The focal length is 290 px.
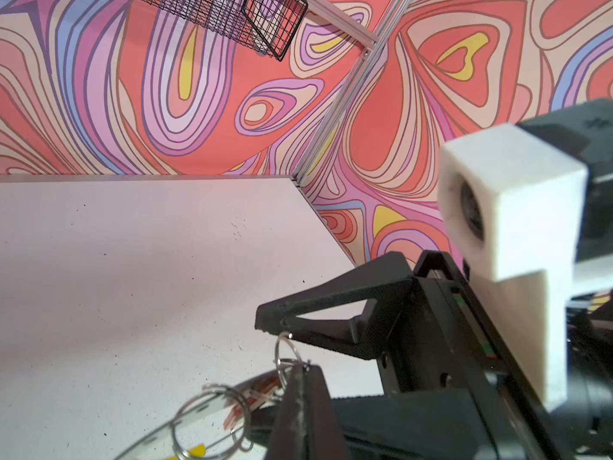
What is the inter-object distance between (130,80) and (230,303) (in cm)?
43.7

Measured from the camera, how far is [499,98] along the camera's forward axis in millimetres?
612

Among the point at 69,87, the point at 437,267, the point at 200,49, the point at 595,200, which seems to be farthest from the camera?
the point at 200,49

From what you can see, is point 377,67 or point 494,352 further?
point 377,67

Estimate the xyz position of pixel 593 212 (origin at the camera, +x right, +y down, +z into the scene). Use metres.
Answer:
(0.062, -0.004, 0.063)

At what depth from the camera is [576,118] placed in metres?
0.07

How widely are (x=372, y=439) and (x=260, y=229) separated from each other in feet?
2.17

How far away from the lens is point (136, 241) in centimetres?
54.0

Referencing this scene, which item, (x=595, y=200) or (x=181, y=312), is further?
(x=181, y=312)

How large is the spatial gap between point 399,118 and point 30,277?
2.694 ft

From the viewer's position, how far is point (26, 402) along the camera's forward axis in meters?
0.34

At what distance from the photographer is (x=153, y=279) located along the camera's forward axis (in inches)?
20.08

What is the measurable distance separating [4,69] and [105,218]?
0.25 m

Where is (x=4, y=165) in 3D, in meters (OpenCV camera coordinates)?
(-0.538, -0.107, 0.502)

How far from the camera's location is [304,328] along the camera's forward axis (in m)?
0.15

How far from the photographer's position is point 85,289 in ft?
1.46

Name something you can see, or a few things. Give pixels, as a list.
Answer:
- small wire ring [276, 351]

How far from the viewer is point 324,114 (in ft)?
2.96
